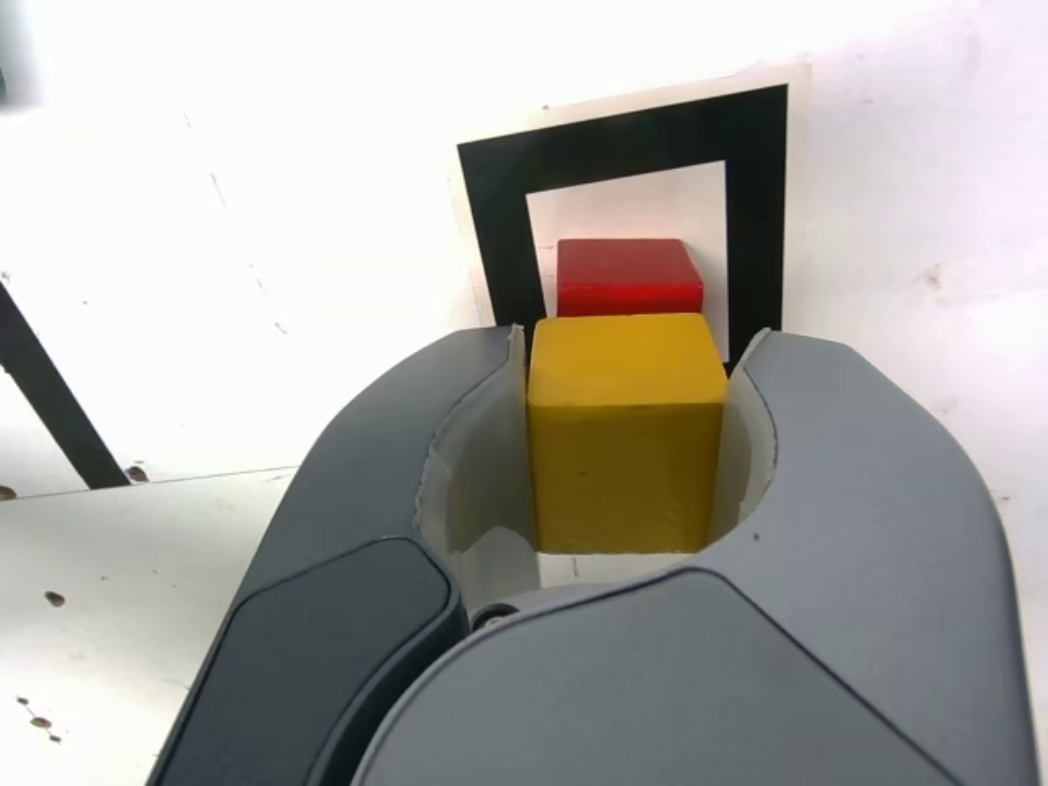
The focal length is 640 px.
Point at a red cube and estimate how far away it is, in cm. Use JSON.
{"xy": [606, 277], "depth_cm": 17.5}
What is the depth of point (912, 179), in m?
0.193
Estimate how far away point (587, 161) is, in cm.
19.5
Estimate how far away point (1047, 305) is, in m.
0.212
